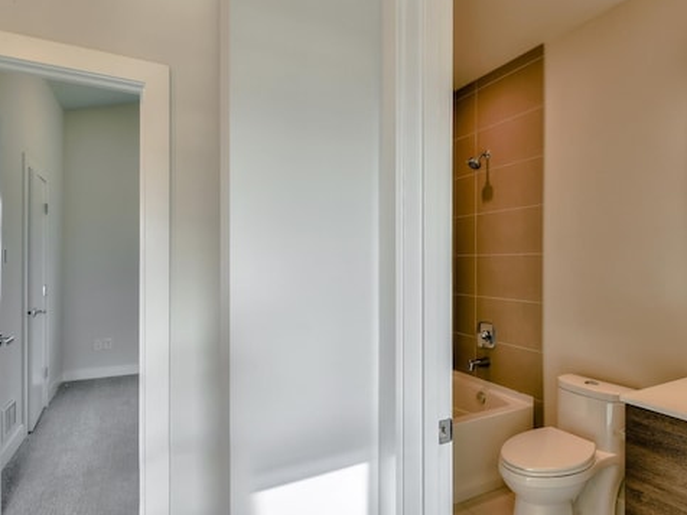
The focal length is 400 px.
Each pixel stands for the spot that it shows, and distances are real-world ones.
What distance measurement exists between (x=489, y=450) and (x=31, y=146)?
417 cm

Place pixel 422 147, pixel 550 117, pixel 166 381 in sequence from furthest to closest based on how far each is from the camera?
pixel 550 117 → pixel 166 381 → pixel 422 147

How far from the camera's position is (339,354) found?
1.05 meters

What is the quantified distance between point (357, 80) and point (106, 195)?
15.8 ft

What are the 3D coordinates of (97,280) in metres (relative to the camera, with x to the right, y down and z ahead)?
(-2.78, 0.27, 4.97)

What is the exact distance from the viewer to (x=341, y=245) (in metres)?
1.06

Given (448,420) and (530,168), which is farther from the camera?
(530,168)

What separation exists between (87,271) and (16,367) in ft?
6.51

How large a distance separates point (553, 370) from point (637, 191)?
1.11 m

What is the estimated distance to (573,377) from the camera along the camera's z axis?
206cm

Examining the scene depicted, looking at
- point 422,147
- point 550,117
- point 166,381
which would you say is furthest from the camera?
point 550,117

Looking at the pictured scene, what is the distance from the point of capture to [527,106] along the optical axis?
2.49 metres

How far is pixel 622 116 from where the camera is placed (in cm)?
195

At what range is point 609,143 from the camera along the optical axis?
6.59 ft

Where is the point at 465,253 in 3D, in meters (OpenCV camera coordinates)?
(0.95, -0.03, 3.02)

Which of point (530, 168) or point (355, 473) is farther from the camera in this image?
point (530, 168)

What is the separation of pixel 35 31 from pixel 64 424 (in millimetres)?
3259

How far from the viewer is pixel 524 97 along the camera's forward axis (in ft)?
8.22

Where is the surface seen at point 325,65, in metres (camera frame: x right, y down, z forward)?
(-0.04, -0.49, 1.07)

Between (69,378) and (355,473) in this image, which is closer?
(355,473)

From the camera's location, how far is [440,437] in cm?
95

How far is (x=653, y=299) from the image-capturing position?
5.89 feet

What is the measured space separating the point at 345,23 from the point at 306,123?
0.29 m
